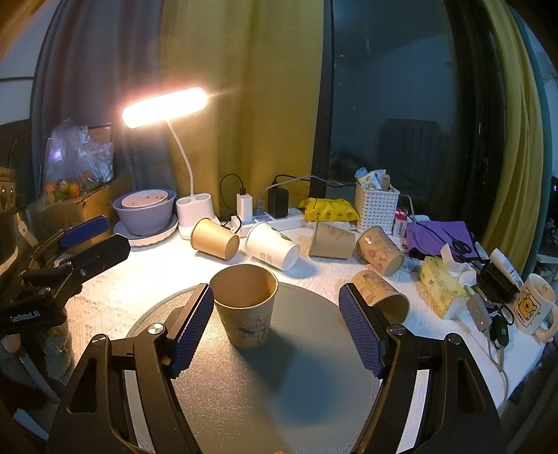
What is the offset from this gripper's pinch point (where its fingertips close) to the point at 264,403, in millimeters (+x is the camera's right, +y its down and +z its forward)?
(-13, 136, 31)

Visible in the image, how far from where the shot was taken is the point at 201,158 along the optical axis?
18.05 inches

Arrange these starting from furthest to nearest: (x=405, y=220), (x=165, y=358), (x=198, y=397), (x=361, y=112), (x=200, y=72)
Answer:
(x=361, y=112) > (x=405, y=220) > (x=200, y=72) > (x=198, y=397) > (x=165, y=358)

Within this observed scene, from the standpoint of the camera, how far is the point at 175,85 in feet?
1.171

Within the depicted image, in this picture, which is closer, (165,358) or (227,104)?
(165,358)

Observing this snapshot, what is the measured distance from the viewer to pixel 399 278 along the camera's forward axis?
345 mm

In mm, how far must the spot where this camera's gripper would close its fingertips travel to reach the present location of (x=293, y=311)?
174

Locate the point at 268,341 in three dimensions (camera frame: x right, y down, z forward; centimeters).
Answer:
(-1.0, 13.6, 23.4)

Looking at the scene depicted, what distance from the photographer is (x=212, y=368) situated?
0.634ft

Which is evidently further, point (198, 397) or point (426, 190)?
point (426, 190)

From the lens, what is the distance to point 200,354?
20.9cm

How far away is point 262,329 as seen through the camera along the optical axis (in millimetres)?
211

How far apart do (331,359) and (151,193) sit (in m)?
0.534

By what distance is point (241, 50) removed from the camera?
35.5 centimetres

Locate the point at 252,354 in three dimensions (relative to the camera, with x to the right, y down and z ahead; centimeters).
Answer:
(-2.8, 14.4, 21.5)

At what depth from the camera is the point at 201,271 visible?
360 millimetres

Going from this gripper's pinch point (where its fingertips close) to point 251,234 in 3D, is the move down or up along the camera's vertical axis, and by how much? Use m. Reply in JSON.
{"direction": "up", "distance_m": 0.027}

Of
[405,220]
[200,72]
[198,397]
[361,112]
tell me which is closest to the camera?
[198,397]

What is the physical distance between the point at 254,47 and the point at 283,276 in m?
0.488

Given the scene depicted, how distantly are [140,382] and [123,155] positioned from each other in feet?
2.036

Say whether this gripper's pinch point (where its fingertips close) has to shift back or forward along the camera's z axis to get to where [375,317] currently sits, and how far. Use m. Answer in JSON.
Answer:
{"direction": "back", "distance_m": 0.049}

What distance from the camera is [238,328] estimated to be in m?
0.199

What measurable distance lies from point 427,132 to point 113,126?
3.766 feet

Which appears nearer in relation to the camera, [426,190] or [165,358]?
[165,358]

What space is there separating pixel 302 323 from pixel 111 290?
1.038 ft

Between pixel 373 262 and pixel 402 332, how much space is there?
316 mm

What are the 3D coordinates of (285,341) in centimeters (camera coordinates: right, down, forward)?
(1.1, 13.7, 23.5)
